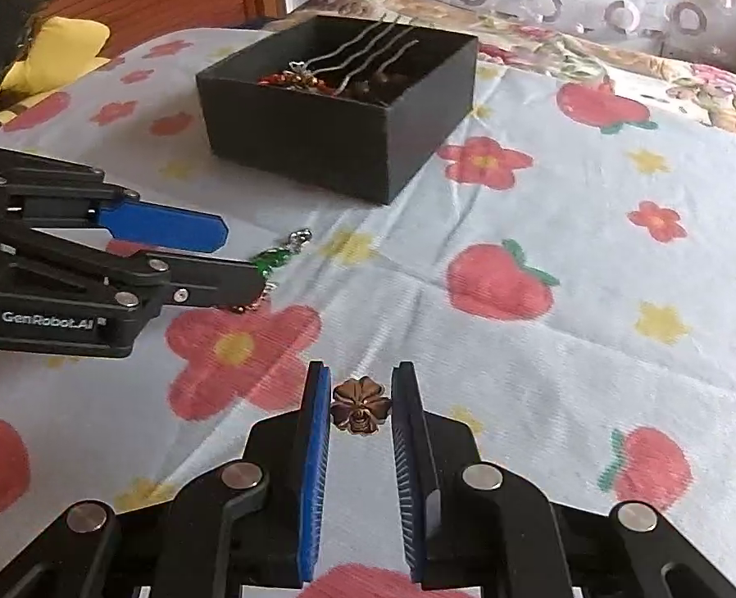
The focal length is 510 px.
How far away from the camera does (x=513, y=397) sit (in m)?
0.180

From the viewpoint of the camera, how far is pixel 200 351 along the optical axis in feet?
0.655

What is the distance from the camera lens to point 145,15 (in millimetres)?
941

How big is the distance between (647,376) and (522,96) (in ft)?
0.815

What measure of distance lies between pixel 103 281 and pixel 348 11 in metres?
1.315

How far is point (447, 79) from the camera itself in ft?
0.863

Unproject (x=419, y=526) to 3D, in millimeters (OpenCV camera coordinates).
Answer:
(8, 37, 75)

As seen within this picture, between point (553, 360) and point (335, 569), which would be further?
point (553, 360)

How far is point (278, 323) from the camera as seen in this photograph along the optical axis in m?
0.208

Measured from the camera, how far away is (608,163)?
0.924 ft

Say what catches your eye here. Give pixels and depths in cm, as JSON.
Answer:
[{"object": "small bronze flower charm", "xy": [361, 405], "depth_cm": 12.5}]

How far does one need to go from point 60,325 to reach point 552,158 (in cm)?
27.5

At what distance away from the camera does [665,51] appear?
5.245ft

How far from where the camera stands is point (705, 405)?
0.550ft

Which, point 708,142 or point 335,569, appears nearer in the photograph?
point 335,569

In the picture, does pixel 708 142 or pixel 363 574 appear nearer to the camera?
pixel 363 574

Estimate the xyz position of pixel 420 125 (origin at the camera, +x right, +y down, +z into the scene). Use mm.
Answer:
(28, -90, 253)

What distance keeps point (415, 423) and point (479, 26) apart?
137.7 cm
